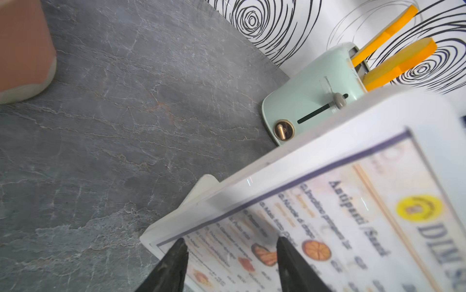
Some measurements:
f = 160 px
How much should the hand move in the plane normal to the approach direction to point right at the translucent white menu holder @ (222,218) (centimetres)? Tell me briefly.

0.6 cm left and 0.8 cm up, then it's aligned.

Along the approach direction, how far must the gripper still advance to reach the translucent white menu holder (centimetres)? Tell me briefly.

Roughly 0.7 cm.

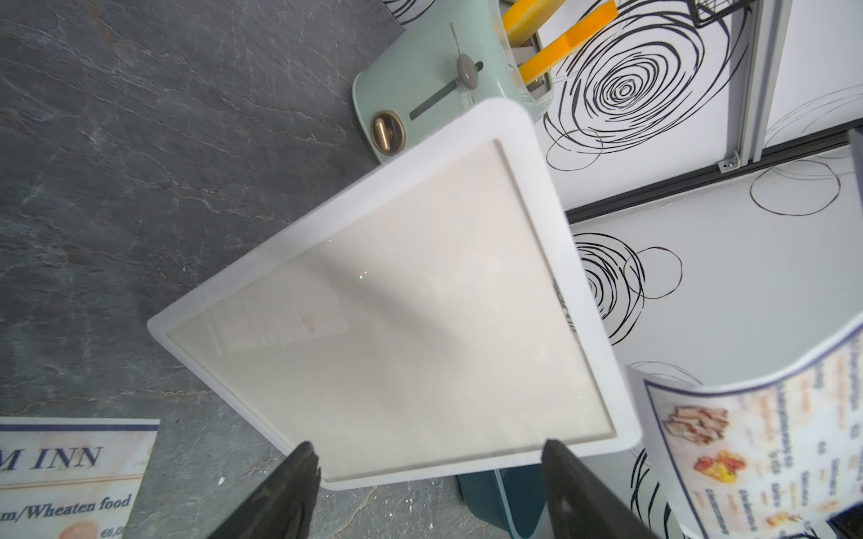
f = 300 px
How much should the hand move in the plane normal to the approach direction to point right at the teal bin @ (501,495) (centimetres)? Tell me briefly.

7.0 cm right and 22.1 cm down, then it's aligned.

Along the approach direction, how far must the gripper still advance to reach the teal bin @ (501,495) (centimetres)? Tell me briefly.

Roughly 10.5 cm.

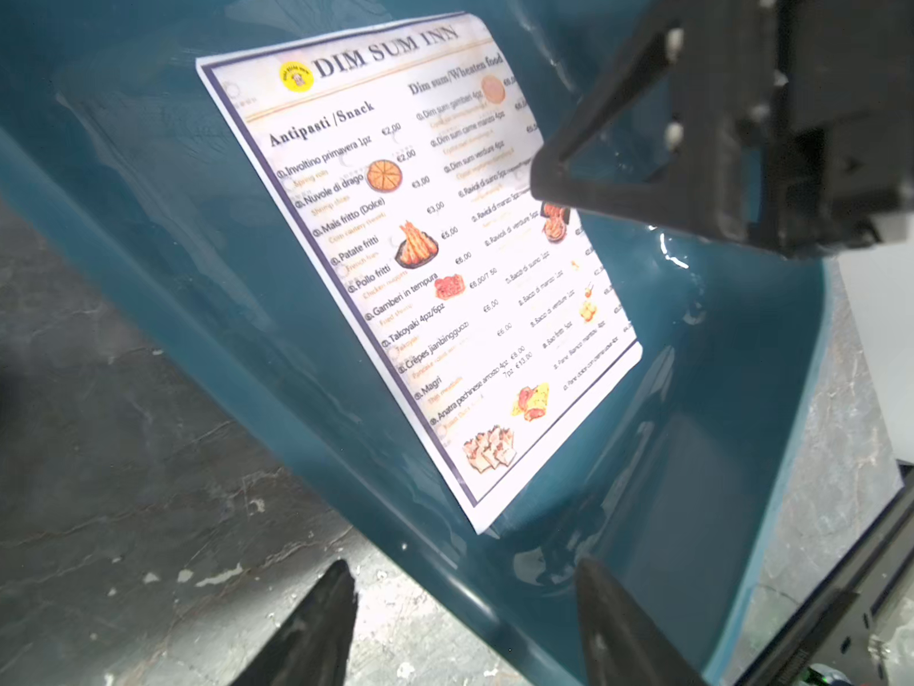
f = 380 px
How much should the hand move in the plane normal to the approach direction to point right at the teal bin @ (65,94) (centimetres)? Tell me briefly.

12.7 cm left and 10.0 cm up, then it's aligned.

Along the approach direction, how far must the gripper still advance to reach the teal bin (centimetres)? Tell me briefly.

Roughly 8.1 cm.

